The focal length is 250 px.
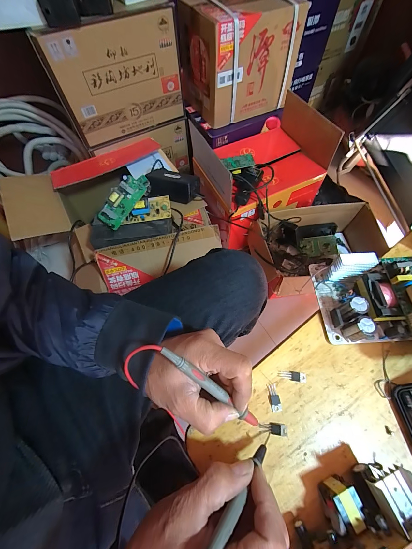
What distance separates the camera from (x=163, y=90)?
0.776 meters

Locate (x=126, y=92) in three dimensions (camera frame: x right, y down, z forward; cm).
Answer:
(-24.4, -56.9, 72.9)

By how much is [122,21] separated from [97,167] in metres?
0.394

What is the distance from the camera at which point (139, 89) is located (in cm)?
74.2

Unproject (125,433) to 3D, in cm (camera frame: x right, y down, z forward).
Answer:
(-11.0, 21.6, 35.8)

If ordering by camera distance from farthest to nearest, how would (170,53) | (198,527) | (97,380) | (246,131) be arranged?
1. (246,131)
2. (170,53)
3. (97,380)
4. (198,527)

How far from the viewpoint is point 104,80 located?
675mm

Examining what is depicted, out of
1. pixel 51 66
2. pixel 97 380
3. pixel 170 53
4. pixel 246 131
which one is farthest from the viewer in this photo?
pixel 246 131

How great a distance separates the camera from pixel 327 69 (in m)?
1.122

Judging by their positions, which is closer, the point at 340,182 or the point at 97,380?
the point at 97,380

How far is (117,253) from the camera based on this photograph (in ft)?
1.947

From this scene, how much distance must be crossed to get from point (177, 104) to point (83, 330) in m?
0.874

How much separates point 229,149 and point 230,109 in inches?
4.98

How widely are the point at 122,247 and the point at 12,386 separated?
339mm

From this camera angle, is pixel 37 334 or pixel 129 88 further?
pixel 129 88

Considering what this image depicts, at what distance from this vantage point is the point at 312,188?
0.842 metres

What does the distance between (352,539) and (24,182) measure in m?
0.993

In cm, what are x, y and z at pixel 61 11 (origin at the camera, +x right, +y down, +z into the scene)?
(-32.1, -58.8, 51.5)

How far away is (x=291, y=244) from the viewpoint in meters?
0.934

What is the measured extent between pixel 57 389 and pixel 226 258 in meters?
0.286

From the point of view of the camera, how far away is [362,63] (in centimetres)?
95.6

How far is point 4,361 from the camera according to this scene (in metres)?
0.285

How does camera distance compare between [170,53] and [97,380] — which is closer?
[97,380]
